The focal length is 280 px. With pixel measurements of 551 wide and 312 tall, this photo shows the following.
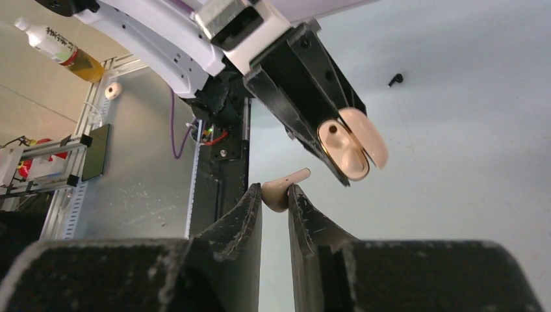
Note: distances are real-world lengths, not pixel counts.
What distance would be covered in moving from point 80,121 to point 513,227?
41.81 inches

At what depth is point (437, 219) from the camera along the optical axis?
1.390 ft

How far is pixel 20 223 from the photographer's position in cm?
77.7

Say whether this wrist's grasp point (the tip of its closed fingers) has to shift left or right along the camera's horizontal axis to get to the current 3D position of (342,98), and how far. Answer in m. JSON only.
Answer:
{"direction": "right", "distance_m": 0.054}

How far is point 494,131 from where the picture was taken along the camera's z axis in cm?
44.1

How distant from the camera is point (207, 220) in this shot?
555 millimetres

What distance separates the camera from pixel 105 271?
0.032 meters

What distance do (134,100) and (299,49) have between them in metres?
0.729

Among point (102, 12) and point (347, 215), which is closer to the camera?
point (102, 12)

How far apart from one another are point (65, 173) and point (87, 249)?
0.936 metres

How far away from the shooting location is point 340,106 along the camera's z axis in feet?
0.750

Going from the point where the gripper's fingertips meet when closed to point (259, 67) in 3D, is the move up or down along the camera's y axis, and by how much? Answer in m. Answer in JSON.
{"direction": "up", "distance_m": 0.091}

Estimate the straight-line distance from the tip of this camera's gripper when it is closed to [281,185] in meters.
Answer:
0.006

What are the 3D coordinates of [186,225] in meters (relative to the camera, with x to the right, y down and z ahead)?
(-0.187, 0.141, 0.574)

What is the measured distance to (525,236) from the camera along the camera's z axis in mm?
379

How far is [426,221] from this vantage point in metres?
0.427

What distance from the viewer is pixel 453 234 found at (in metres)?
0.409

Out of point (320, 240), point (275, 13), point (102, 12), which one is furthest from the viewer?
point (102, 12)

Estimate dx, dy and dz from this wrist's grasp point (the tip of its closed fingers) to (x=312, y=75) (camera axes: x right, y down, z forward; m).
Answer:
(0.029, -0.084, 0.079)

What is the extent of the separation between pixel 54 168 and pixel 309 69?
896 mm

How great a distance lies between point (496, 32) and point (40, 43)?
1.078 m

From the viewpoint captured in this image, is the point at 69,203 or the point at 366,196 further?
the point at 69,203

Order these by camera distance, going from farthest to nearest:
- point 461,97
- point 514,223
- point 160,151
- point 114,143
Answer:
point 114,143
point 160,151
point 461,97
point 514,223

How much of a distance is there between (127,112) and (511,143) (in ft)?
2.874

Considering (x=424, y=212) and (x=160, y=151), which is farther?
(x=160, y=151)

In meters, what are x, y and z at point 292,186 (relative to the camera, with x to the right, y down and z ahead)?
(0.007, 0.014, 0.137)

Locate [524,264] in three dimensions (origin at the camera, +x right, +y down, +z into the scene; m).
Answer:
(0.328, 0.143, 0.369)
